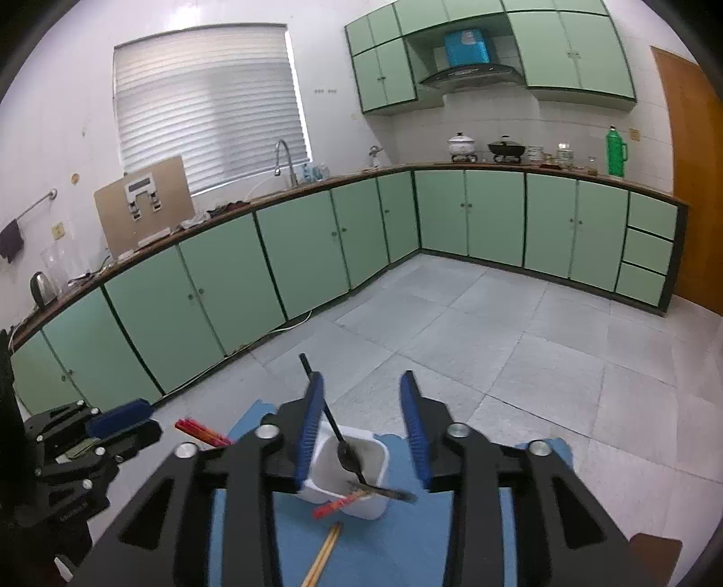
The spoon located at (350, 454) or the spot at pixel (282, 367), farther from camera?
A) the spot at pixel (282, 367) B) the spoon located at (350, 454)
A) the spot at pixel (282, 367)
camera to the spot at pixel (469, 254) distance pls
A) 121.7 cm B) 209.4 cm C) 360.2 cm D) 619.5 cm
B) 209.4 cm
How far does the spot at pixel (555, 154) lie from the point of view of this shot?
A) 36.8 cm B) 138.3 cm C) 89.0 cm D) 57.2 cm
B) 138.3 cm
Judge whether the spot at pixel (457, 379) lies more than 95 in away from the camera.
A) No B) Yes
A) No
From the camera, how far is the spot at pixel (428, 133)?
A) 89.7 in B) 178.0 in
A) 89.7 in
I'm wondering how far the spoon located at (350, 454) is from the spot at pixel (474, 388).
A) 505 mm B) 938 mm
B) 938 mm
